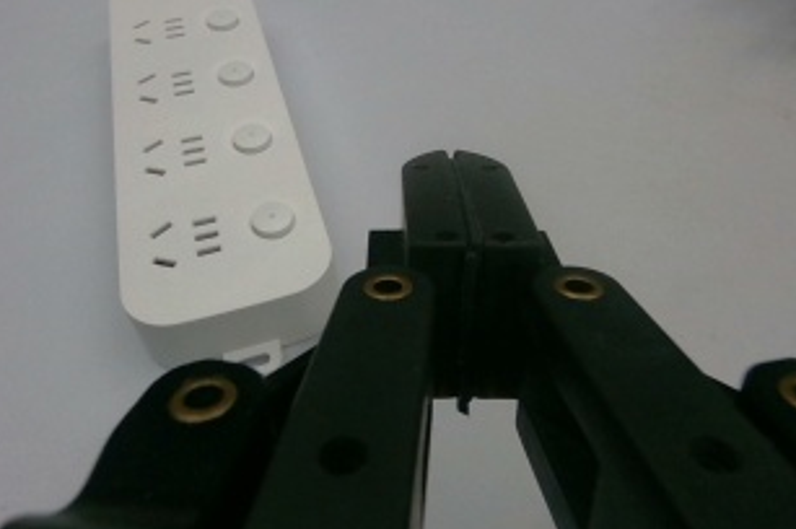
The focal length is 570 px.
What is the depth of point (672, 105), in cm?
29.6
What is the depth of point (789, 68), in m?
0.321
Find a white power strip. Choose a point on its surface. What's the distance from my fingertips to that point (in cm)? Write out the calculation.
Where the fingertips would meet: pixel (437, 201), depth ≈ 10.8 cm
White power strip: pixel (211, 149), depth ≈ 21.4 cm
Ahead = object depth - fingertip depth = 21.4 - 10.8 = 10.6 cm
Right of the fingertips ≈ -8.1 cm
Down from the fingertips ≈ -2.5 cm
Distance = √(ahead² + right² + down²) = √(10.6² + (-8.1)² + (-2.5)²) = 13.6 cm
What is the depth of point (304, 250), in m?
0.188
